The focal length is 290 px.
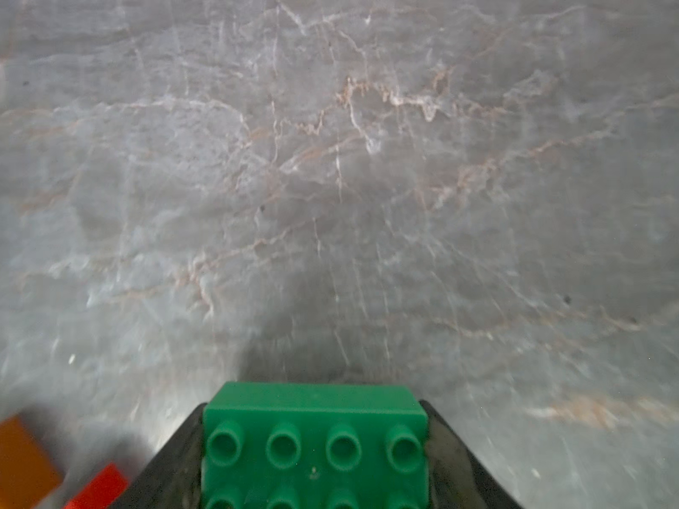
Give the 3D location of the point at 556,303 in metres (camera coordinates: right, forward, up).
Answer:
(0.082, 0.118, -0.017)

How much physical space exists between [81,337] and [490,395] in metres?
0.161

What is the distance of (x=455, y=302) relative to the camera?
0.375 ft

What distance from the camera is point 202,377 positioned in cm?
10.7

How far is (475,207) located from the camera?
0.116 m

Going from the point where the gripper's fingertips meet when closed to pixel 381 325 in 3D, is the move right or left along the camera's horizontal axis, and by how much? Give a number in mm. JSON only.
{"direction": "right", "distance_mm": 24}

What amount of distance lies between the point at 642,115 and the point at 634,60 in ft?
0.066

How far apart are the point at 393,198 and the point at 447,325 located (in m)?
0.050

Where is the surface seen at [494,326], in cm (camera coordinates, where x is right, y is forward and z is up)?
(5.9, 11.5, -2.6)

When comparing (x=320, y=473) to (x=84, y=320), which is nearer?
(x=320, y=473)

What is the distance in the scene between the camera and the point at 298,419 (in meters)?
0.079

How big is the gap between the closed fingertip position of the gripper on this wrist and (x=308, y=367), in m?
0.018

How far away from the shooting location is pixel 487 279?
0.116m

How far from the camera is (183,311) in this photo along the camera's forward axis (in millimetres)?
107

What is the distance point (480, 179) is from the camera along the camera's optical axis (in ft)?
0.381

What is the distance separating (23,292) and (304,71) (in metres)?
0.139

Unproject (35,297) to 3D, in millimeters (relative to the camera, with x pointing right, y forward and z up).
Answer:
(-122, 102, -16)

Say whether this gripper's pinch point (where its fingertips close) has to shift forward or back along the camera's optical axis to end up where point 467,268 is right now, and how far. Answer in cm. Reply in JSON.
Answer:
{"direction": "forward", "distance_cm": 2.0}

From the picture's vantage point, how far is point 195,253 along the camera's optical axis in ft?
0.352

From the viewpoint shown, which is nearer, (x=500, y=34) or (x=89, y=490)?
(x=89, y=490)

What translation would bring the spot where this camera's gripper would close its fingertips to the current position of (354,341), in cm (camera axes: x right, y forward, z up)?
(1.4, 1.6, 1.9)

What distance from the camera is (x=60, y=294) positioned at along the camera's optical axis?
103 mm

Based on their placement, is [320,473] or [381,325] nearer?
[320,473]

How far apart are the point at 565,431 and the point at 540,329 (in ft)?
0.122

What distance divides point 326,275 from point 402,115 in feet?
0.216
